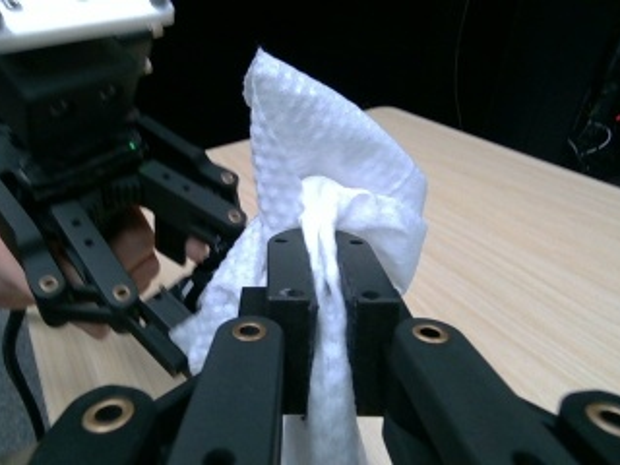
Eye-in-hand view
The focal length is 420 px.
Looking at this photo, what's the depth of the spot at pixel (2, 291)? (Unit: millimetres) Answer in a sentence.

The distance between the lens and the spot at pixel (2, 291) is 177 mm.

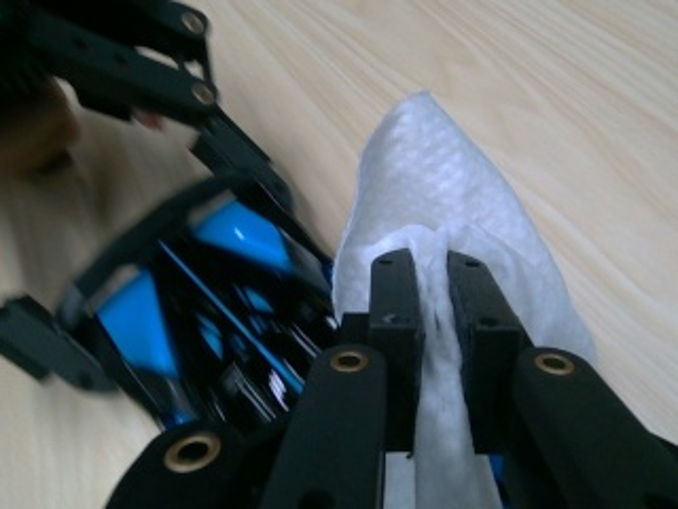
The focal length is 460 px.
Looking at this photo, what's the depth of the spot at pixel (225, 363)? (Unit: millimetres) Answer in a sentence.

The distance between the lens and the spot at pixel (225, 363) is 121 mm.

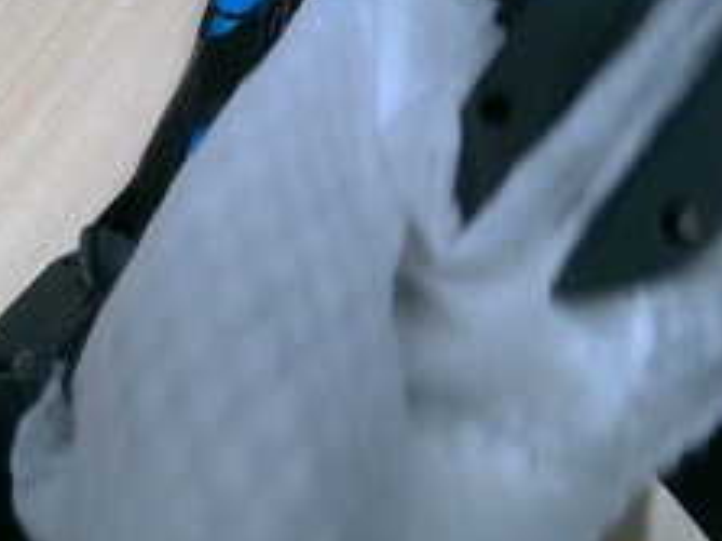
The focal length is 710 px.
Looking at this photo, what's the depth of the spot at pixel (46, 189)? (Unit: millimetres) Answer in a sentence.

The distance between the lens and the spot at pixel (46, 189) is 117 mm.

